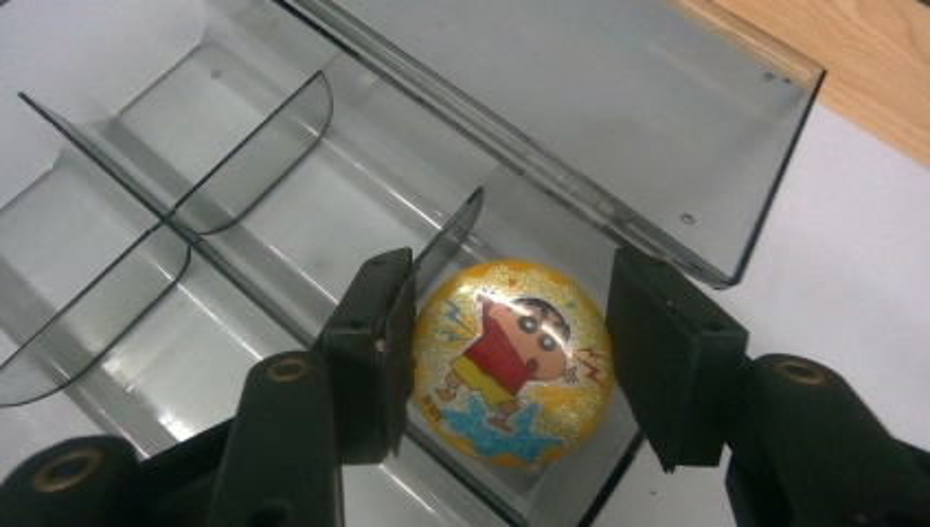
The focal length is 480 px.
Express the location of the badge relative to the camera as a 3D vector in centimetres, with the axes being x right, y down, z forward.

(0.9, 1.4, 8.6)

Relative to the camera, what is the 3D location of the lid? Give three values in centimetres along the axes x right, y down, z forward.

(6.1, -5.9, 16.8)

